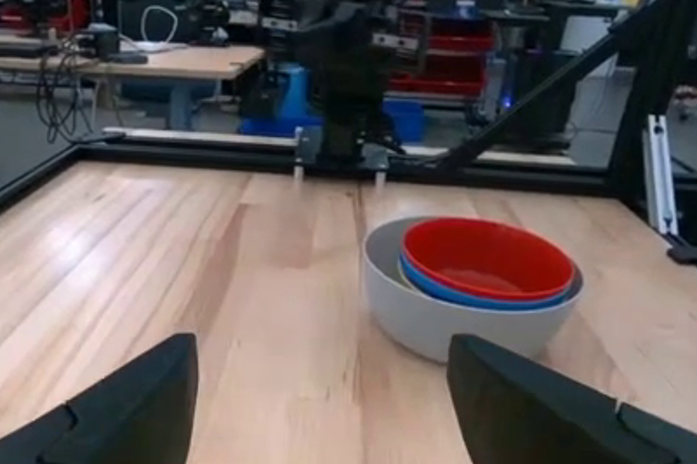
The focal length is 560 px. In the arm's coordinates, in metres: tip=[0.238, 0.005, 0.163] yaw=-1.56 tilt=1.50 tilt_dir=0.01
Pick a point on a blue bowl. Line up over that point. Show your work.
Blue bowl: pixel (435, 289)
Going straight down, the gripper lands: below the image
Gap right in the image ≈ 0.100 m
Gap up in the image ≈ 0.243 m
Image right, in the arm's axes = (cos(yaw), sin(yaw)) = (cos(-1.56), sin(-1.56)) = (0.011, -1.000)
Image up, in the arm's axes = (-sin(yaw), cos(yaw)) = (1.000, 0.011)
Move = gap right · image right + gap up · image up = 0.100 · (0.011, -1.000) + 0.243 · (1.000, 0.011) = (0.244, -0.097) m
New position = tip + move = (0.238, 0.005) + (0.244, -0.097) = (0.482, -0.092) m
Distance to move = √(0.244² + (-0.097)²) = 0.263 m
Lined up already (within 0.02 m)? 0.263 ≥ 0.02, so no
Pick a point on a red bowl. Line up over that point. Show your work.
Red bowl: pixel (489, 259)
Going straight down, the gripper lands: below the image
Gap right in the image ≈ 0.166 m
Gap up in the image ≈ 0.324 m
Image right, in the arm's axes = (cos(yaw), sin(yaw)) = (cos(-1.56), sin(-1.56)) = (0.011, -1.000)
Image up, in the arm's axes = (-sin(yaw), cos(yaw)) = (1.000, 0.011)
Move = gap right · image right + gap up · image up = 0.166 · (0.011, -1.000) + 0.324 · (1.000, 0.011) = (0.326, -0.162) m
New position = tip + move = (0.238, 0.005) + (0.326, -0.162) = (0.564, -0.157) m
Distance to move = √(0.326² + (-0.162)²) = 0.364 m
Lined up already (within 0.02 m)? 0.364 ≥ 0.02, so no
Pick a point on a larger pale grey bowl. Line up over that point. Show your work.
Larger pale grey bowl: pixel (419, 320)
Going straight down, the gripper lands: below the image
Gap right in the image ≈ 0.093 m
Gap up in the image ≈ 0.242 m
Image right, in the arm's axes = (cos(yaw), sin(yaw)) = (cos(-1.56), sin(-1.56)) = (0.011, -1.000)
Image up, in the arm's axes = (-sin(yaw), cos(yaw)) = (1.000, 0.011)
Move = gap right · image right + gap up · image up = 0.093 · (0.011, -1.000) + 0.242 · (1.000, 0.011) = (0.243, -0.090) m
New position = tip + move = (0.238, 0.005) + (0.243, -0.090) = (0.481, -0.085) m
Distance to move = √(0.243² + (-0.090)²) = 0.259 m
Lined up already (within 0.02 m)? 0.259 ≥ 0.02, so no
